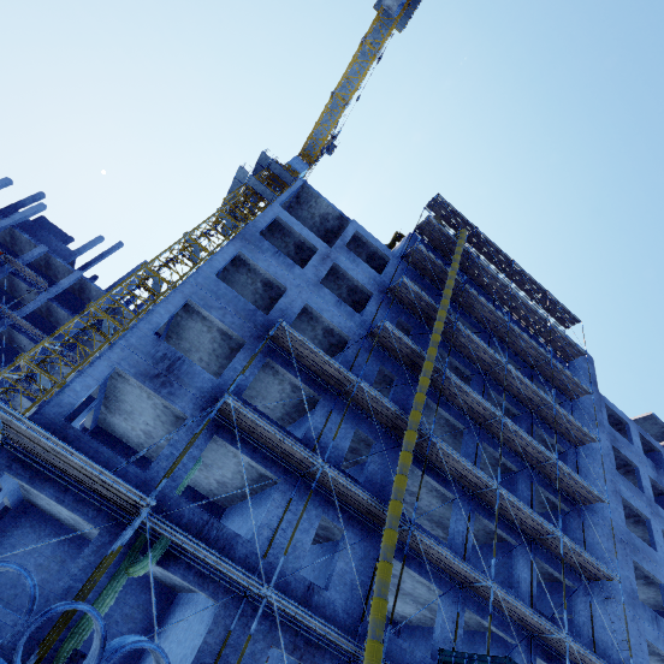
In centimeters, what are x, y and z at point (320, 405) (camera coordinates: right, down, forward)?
(-49, 314, 1629)

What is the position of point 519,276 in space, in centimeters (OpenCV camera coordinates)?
(1520, -454, 3165)

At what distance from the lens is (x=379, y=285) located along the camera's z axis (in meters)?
22.8

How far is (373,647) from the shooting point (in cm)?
952

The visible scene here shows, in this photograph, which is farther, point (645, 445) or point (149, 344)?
point (645, 445)

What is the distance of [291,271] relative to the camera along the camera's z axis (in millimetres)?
19448

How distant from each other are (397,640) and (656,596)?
75.5ft

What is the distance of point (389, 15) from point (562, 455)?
131 ft

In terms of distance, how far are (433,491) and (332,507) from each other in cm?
700

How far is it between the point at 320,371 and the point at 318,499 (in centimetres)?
504

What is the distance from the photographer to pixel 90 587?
7313 mm

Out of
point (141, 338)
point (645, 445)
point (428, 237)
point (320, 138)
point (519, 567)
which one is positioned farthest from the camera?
point (320, 138)

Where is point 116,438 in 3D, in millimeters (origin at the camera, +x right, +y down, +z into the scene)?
(-10645, 5252, 18718)

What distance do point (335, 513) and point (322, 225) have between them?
17921 millimetres

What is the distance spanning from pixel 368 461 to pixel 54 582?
13.5 m

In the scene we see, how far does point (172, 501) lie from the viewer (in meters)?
11.6

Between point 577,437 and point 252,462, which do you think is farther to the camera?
point 577,437

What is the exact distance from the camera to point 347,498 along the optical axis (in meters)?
14.1

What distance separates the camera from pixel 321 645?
11.9m

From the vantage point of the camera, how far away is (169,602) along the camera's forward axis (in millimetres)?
16642

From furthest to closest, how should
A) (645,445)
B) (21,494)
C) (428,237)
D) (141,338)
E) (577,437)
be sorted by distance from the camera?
1. (645,445)
2. (428,237)
3. (577,437)
4. (21,494)
5. (141,338)

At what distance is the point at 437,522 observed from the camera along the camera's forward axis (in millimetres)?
20935

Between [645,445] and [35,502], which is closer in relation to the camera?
[35,502]
